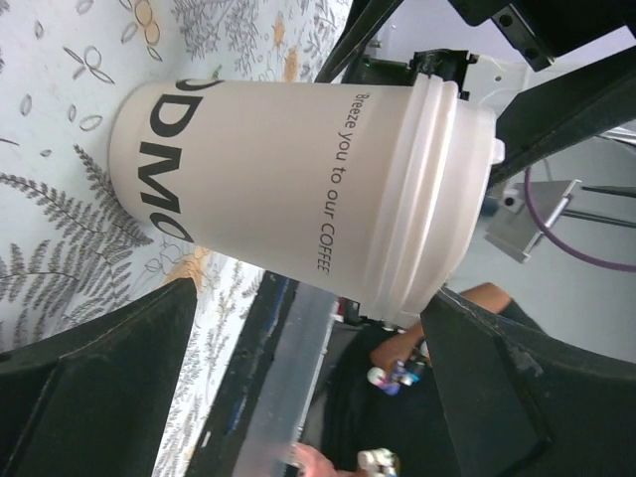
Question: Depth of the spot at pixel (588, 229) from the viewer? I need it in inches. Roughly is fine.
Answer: 95

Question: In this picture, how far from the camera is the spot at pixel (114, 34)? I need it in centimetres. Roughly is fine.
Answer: 13

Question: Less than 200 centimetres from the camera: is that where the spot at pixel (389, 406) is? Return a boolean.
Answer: true

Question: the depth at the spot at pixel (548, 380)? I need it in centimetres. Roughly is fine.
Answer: 7

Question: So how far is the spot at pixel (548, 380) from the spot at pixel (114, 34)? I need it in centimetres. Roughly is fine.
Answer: 16

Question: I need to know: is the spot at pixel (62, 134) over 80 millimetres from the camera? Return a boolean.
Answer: true

